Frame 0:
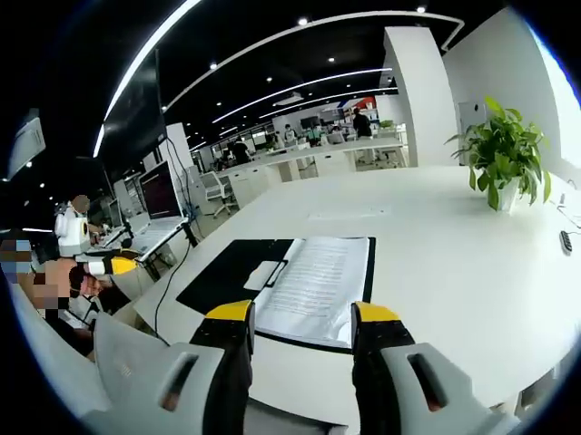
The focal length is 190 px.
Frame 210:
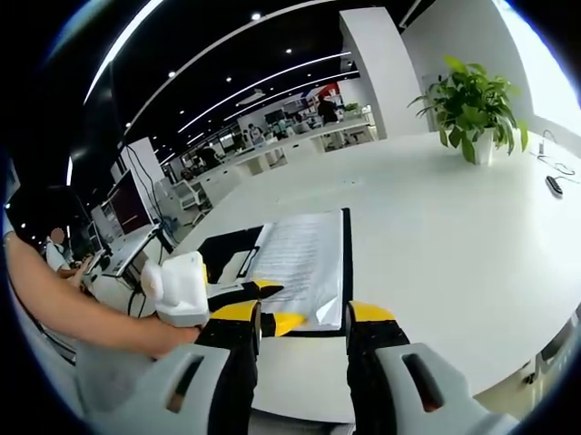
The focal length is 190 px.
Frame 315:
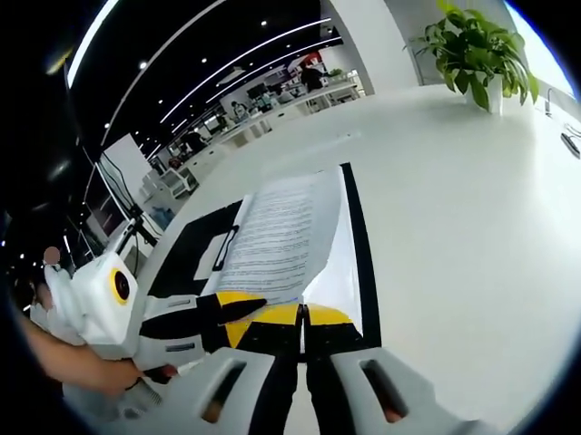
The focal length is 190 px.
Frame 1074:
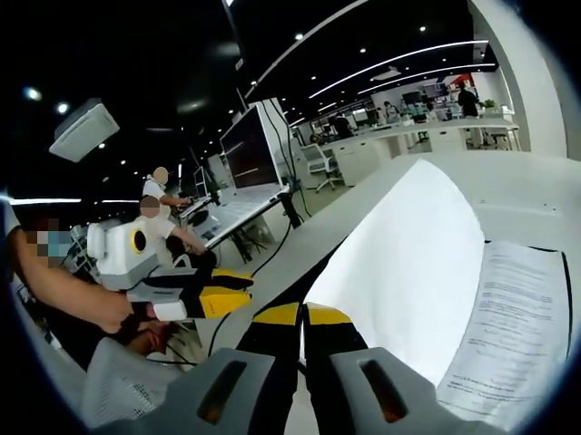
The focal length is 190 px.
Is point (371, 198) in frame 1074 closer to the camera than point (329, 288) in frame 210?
no

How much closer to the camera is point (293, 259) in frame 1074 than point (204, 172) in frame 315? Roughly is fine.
212 cm

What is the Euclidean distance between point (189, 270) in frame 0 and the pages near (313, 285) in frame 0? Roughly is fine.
approx. 45 cm

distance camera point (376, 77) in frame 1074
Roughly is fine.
approx. 437 cm

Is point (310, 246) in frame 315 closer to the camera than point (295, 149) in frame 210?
yes

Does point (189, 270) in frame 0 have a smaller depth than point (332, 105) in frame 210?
yes

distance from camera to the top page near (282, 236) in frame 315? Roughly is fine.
approx. 26 cm

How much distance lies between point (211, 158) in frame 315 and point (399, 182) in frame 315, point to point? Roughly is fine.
approx. 268 cm

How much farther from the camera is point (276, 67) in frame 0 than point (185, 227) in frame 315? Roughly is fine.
265 cm

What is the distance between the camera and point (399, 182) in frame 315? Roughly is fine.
approx. 24 cm

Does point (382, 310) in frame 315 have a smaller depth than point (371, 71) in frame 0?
yes

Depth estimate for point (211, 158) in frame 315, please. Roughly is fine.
approx. 239 cm

